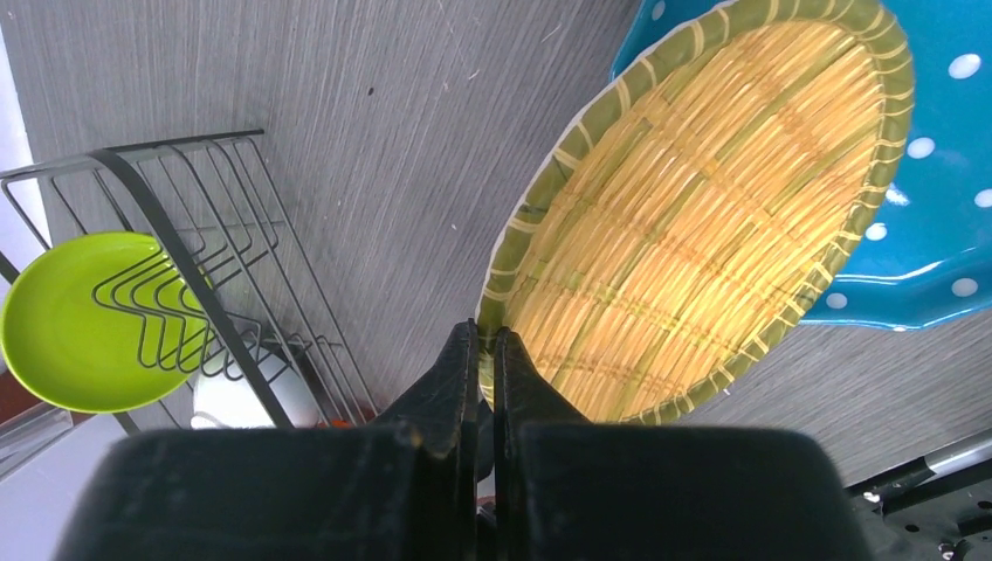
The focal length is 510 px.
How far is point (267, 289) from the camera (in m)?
0.447
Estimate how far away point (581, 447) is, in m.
0.034
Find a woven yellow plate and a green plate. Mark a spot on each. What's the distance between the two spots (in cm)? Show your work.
Woven yellow plate: pixel (690, 221), depth ≈ 17.9 cm
Green plate: pixel (94, 333), depth ≈ 40.8 cm
Offset across the image ≈ 40.3 cm
Depth offset = 40.8 - 17.9 = 22.9 cm
Straight-line distance = √(offset across the image² + depth offset²) = √(40.3² + 22.9²) = 46.4 cm
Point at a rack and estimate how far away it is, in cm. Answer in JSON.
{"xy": [184, 189], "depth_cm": 42.1}
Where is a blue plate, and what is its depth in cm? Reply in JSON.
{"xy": [914, 279], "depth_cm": 22.1}
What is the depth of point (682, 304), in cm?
19.8
